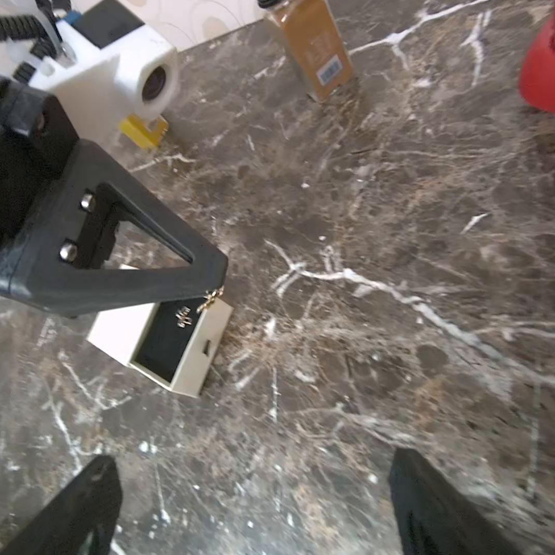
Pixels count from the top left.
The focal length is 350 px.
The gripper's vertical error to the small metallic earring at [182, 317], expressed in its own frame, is 8.0 cm down.
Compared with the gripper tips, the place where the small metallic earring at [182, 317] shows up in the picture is higher.
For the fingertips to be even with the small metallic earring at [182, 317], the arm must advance 19.1 cm.
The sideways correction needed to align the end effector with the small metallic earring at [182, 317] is 6.6 cm left.
